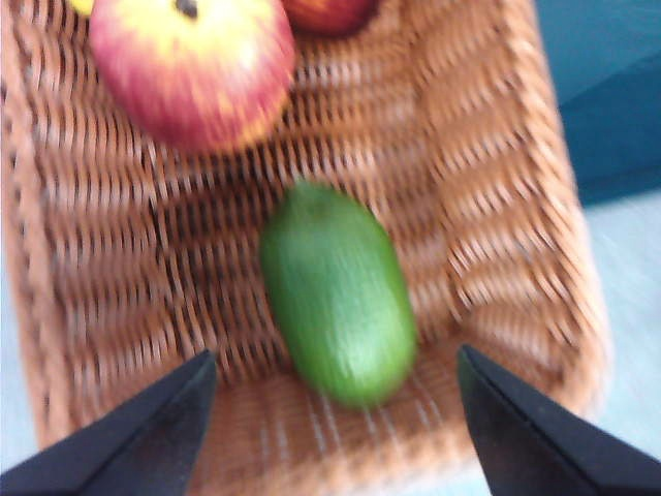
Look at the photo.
Work out how far point <401, 433> is from the camera's viewpoint. I need it in mm. A rough figure will do. Return JSON. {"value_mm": 167}
red-yellow apple visible? Return JSON. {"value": true}
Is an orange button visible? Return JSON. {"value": false}
